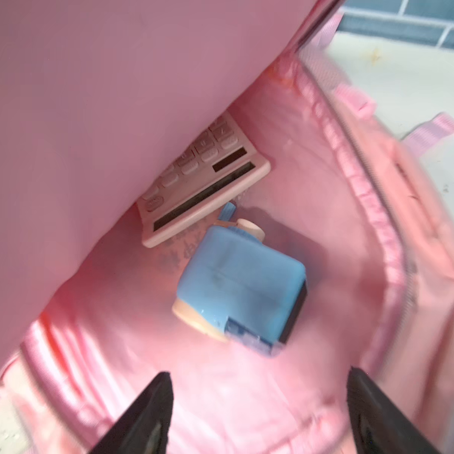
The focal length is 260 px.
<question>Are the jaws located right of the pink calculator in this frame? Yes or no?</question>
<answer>Yes</answer>
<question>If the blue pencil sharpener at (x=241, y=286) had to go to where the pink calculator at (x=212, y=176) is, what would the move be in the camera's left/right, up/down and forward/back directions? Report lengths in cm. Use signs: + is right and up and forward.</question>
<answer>[-2.7, +7.8, +5.4]</answer>
